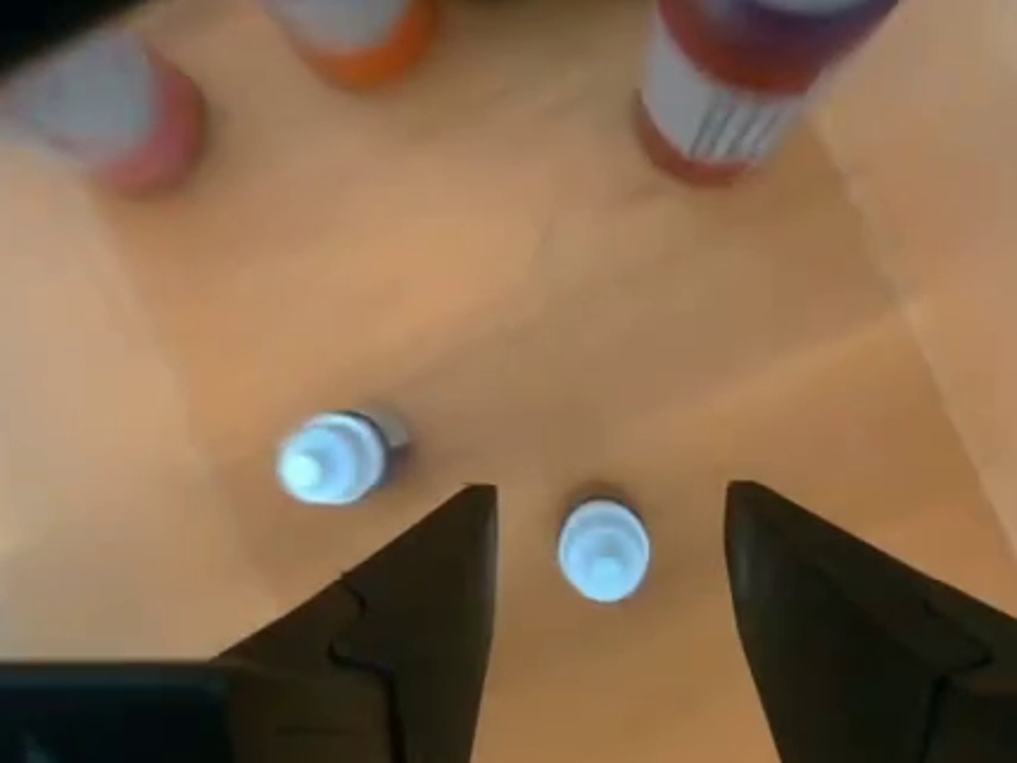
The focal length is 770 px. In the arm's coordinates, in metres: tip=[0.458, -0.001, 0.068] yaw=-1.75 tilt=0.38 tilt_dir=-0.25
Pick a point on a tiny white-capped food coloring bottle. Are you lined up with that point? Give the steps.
Tiny white-capped food coloring bottle: pixel (599, 550)
Going straight down, the gripper lands at: (594, 493)
Error right in the picture ~ 0.001 m
Error up in the picture ~ -0.010 m
Picture right, in the arm's axes = (cos(yaw), sin(yaw)) = (cos(-1.75), sin(-1.75)) = (-0.178, -0.984)
Picture up, in the arm's axes = (-sin(yaw), cos(yaw)) = (0.984, -0.178)
Move = error right * picture right + error up * picture up = 0.001 * (-0.178, -0.984) + (-0.010) * (0.984, -0.178) = (-0.010, 0.001) m
Target = tip + move = (0.458, -0.001) + (-0.010, 0.001) = (0.448, 0.000) m
Length of the move = sqrt((-0.010)**2 + 0.001**2) = 0.010 m
Lined up (within 0.02 m)? 0.010 < 0.02, so yes
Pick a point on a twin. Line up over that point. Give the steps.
Twin: pixel (336, 457)
Going straight down, the gripper lands at: (594, 493)
Error right in the picture ~ -0.048 m
Error up in the picture ~ 0.008 m
Picture right, in the arm's axes = (cos(yaw), sin(yaw)) = (cos(-1.75), sin(-1.75)) = (-0.178, -0.984)
Picture up, in the arm's axes = (-sin(yaw), cos(yaw)) = (0.984, -0.178)
Move = error right * picture right + error up * picture up = -0.048 * (-0.178, -0.984) + 0.008 * (0.984, -0.178) = (0.016, 0.046) m
Target = tip + move = (0.458, -0.001) + (0.016, 0.046) = (0.474, 0.045) m
Length of the move = sqrt(0.016**2 + 0.046**2) = 0.049 m
Lined up already (within 0.02 m)? 0.049 >= 0.02, so no
